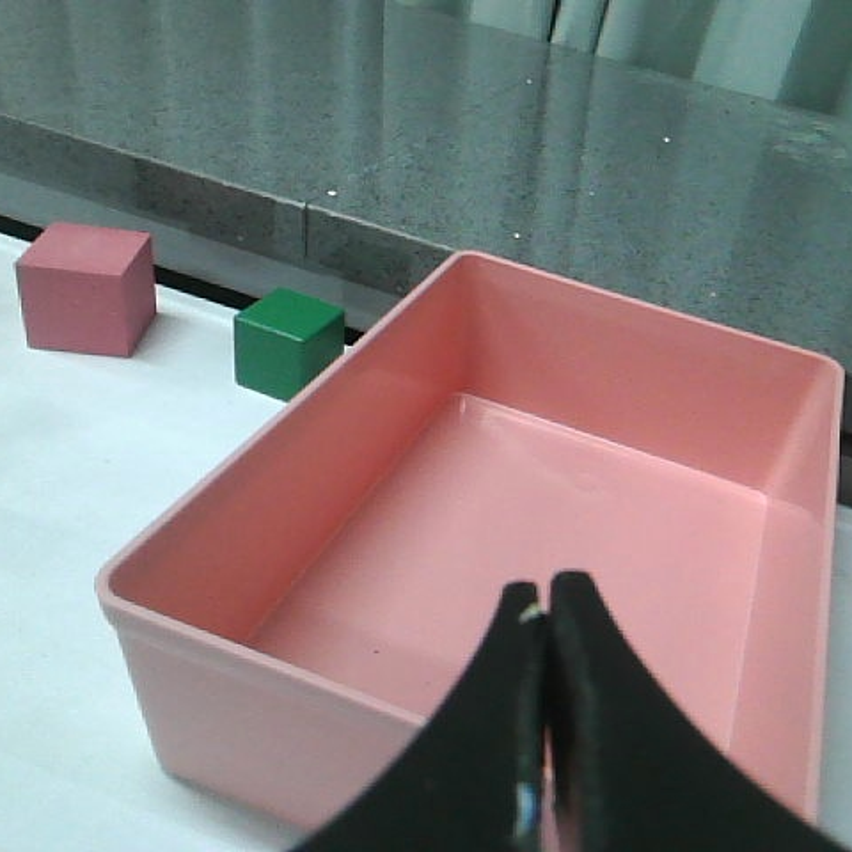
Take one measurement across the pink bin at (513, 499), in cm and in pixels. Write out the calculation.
Real size ≈ 27.2 cm
Edges: (134, 540), (833, 540)
Apparent size = 833 − 134 = 699 px
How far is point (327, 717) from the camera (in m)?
0.274
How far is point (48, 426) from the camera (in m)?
0.494
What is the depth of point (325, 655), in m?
0.390
